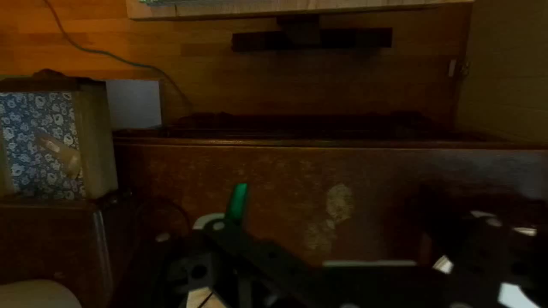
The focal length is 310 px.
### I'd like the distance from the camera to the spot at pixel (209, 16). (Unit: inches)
Approximately 23.3 in.

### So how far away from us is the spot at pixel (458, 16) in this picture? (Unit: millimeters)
The depth is 1253 mm.

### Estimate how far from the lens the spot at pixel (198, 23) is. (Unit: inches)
It's about 55.9 in away.

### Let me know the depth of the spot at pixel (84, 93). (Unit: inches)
Looks like 21.2 in.

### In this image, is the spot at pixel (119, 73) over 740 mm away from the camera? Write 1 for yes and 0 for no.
1

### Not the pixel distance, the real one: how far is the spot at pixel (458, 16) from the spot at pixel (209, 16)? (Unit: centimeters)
111.8 cm

